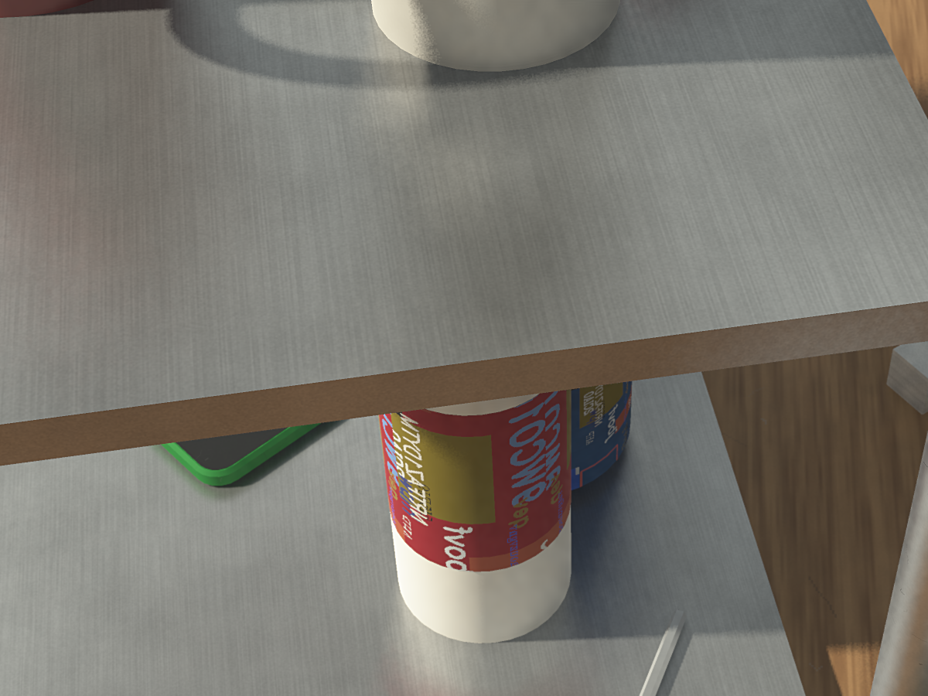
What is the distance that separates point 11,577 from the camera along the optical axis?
0.622 meters

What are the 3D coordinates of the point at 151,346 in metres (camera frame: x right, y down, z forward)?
(-0.062, 0.000, 0.350)

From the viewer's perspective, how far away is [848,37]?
409 millimetres

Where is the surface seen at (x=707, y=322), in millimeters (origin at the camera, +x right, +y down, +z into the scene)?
(48, -5, 347)

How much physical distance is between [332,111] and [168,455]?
0.942 feet

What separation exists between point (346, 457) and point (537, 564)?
109 mm

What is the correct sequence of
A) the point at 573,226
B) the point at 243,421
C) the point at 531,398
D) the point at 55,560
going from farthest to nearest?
the point at 55,560 > the point at 531,398 > the point at 573,226 > the point at 243,421

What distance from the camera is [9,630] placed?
60.6cm

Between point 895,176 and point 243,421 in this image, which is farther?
point 895,176

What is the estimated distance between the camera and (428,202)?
1.232 feet

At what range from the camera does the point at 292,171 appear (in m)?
0.385

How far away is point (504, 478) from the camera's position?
1.750 feet

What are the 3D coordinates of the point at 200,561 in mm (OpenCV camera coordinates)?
(-93, 75, 623)

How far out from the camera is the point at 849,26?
412 millimetres

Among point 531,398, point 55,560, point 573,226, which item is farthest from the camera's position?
point 55,560

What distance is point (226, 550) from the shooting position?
626 millimetres

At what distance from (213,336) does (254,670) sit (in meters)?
0.265

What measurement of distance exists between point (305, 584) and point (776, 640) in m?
0.161

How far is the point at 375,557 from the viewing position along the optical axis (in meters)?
0.621

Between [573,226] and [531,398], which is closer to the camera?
[573,226]

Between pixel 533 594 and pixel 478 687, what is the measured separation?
0.117 ft

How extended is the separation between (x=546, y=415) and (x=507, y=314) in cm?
17.7
